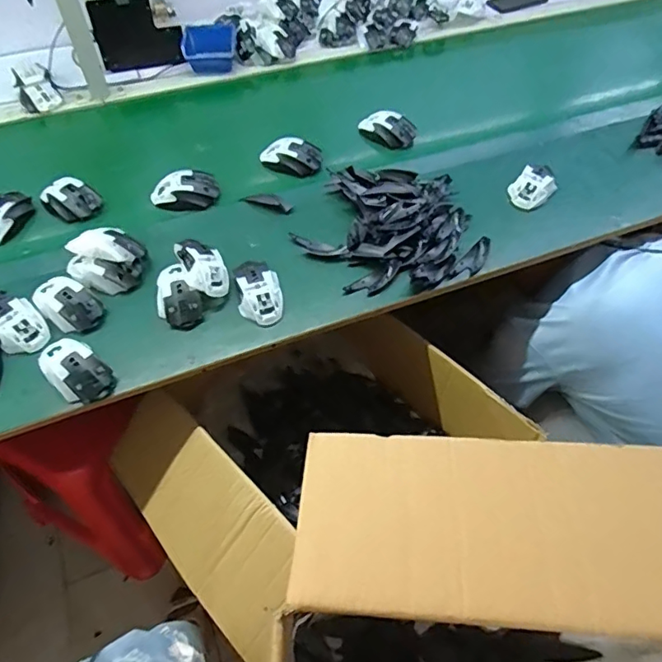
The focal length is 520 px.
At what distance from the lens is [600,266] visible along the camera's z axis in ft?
3.122

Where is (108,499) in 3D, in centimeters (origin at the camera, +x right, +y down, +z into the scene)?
(-46.2, 34.9, 108.2)

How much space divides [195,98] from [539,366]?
91.0 cm

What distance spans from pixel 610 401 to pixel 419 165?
0.564 m

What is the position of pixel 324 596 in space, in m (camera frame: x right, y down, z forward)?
(-0.005, 0.233, 0.457)

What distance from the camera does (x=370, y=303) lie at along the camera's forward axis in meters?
0.825

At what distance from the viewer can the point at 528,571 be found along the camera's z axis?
454 millimetres

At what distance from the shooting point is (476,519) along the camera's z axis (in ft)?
1.620

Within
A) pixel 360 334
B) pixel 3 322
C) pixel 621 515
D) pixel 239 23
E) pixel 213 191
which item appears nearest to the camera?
pixel 621 515

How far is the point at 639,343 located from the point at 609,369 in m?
0.067

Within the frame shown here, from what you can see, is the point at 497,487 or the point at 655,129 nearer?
the point at 497,487

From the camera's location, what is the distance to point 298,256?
0.871 m

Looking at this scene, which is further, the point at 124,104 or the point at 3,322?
the point at 124,104

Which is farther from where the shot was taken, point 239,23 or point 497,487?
point 239,23

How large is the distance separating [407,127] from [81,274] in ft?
2.223

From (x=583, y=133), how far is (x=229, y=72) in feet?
2.622

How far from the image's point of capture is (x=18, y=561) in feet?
3.972

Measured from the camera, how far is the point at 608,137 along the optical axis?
1.114 metres

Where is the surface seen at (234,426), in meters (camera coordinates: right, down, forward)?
(-0.186, 0.184, 1.002)

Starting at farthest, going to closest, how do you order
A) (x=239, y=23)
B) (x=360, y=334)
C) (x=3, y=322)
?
(x=239, y=23) > (x=360, y=334) > (x=3, y=322)

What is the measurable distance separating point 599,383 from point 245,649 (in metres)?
0.729

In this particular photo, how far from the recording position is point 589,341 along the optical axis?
0.922m

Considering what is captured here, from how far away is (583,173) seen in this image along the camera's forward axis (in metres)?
1.034
